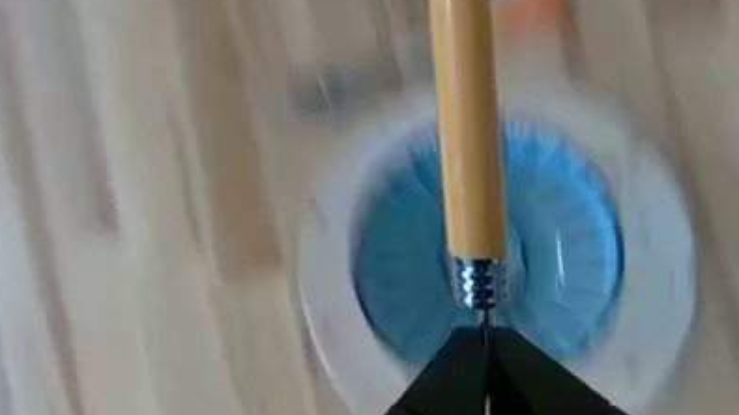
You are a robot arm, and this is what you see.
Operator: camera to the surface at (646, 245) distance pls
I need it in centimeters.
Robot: about 29.6 cm
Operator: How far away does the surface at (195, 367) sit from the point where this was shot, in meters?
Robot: about 0.349 m
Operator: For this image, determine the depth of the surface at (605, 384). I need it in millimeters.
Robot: about 293 mm
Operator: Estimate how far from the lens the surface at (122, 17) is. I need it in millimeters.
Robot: about 386 mm
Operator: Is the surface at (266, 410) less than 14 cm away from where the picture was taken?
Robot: no
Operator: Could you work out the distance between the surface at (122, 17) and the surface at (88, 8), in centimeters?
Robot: about 2.3 cm
